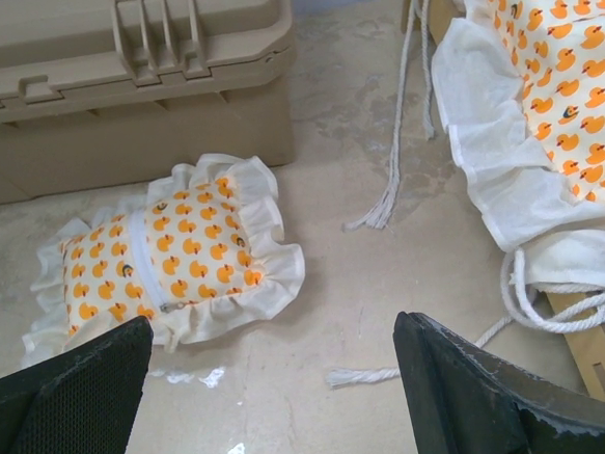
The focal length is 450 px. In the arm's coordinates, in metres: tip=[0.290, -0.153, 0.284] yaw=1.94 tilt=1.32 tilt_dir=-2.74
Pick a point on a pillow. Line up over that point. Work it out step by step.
Pillow: at (180, 261)
Where the gripper would land: (329, 417)
Offset right in the picture: about -0.125 m
Offset up in the picture: about 0.125 m
Picture right, in the arm's axes = (cos(yaw), sin(yaw)) = (cos(1.94), sin(1.94)) = (-0.361, 0.933)
Picture up, in the arm's axes = (-sin(yaw), cos(yaw)) = (-0.933, -0.361)
Move = offset right * picture right + offset up * picture up = -0.125 * (-0.361, 0.933) + 0.125 * (-0.933, -0.361) = (-0.072, -0.162) m
New position = tip + move = (0.290, -0.153) + (-0.072, -0.162) = (0.218, -0.315) m
Distance to move = sqrt((-0.072)^2 + (-0.162)^2) = 0.177 m
Lined up to begin with (within 0.02 m)? 0.177 >= 0.02, so no
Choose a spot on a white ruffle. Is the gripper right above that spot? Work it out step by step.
White ruffle: at (195, 323)
Where the gripper would land: (329, 417)
Offset right in the picture: about -0.111 m
Offset up in the picture: about 0.072 m
Picture right, in the arm's axes = (cos(yaw), sin(yaw)) = (cos(1.94), sin(1.94)) = (-0.361, 0.933)
Picture up, in the arm's axes = (-sin(yaw), cos(yaw)) = (-0.933, -0.361)
Move = offset right * picture right + offset up * picture up = -0.111 * (-0.361, 0.933) + 0.072 * (-0.933, -0.361) = (-0.027, -0.130) m
New position = tip + move = (0.290, -0.153) + (-0.027, -0.130) = (0.263, -0.283) m
Distance to move = sqrt((-0.027)^2 + (-0.130)^2) = 0.133 m
Lined up (within 0.02 m)? 0.133 >= 0.02, so no
